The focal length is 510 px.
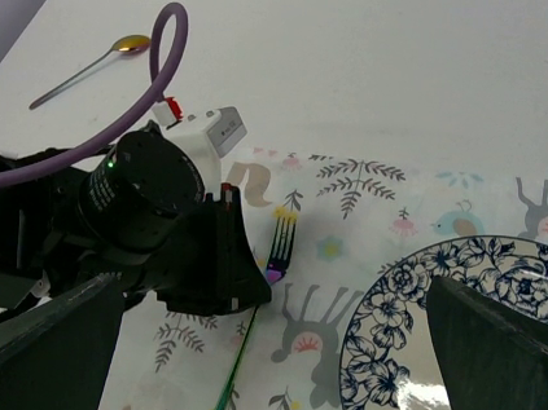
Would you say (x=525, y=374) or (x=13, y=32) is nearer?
(x=525, y=374)

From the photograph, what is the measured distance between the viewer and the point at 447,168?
471mm

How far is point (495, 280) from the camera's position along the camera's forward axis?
1.300 feet

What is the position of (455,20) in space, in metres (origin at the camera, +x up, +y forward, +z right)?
(0.206, 0.568, 0.202)

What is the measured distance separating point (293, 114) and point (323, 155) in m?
0.073

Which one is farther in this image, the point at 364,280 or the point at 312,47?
the point at 312,47

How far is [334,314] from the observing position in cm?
42.9

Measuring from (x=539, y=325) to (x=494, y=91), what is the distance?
453mm

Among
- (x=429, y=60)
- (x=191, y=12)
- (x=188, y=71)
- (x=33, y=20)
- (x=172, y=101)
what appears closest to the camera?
(x=172, y=101)

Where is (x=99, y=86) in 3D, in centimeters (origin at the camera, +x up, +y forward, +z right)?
(17.0, 72.6, -24.9)

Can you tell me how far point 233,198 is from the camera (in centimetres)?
38.8

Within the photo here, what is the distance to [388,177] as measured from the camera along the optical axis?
1.594 feet

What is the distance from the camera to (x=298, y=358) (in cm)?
42.1

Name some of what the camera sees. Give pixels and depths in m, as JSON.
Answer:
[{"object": "plate", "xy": [406, 364], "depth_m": 0.386}]

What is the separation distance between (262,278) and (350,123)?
0.201 m

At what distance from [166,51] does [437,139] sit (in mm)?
411

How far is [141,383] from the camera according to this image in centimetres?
45.7

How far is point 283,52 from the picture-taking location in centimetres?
63.4
